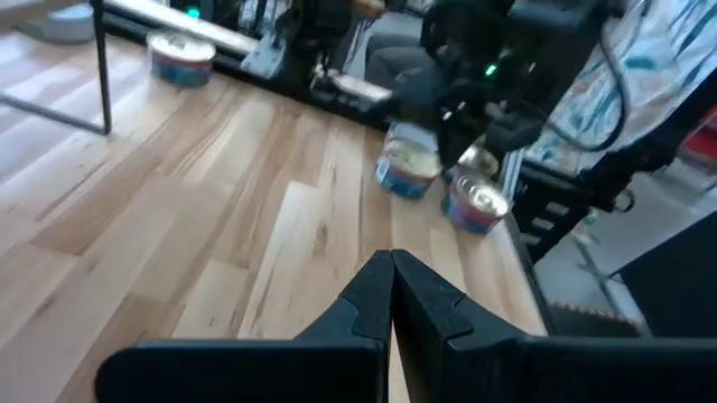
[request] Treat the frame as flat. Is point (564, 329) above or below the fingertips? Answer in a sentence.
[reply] In the frame, point (564, 329) is below the fingertips.
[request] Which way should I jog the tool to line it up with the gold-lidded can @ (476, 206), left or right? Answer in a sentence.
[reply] To bring the tool in line with the gold-lidded can @ (476, 206), nudge it right.
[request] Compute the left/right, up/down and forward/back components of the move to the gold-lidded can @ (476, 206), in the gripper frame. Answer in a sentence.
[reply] Measured from the fingertips in the gripper's own frame, the gold-lidded can @ (476, 206) lies 13.7 centimeters right, 10.5 centimeters down and 34.1 centimeters forward.
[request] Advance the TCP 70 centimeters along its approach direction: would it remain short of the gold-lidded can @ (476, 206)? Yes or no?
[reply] no
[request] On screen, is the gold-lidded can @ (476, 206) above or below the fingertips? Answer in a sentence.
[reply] The gold-lidded can @ (476, 206) appears above the fingertips in the photo.
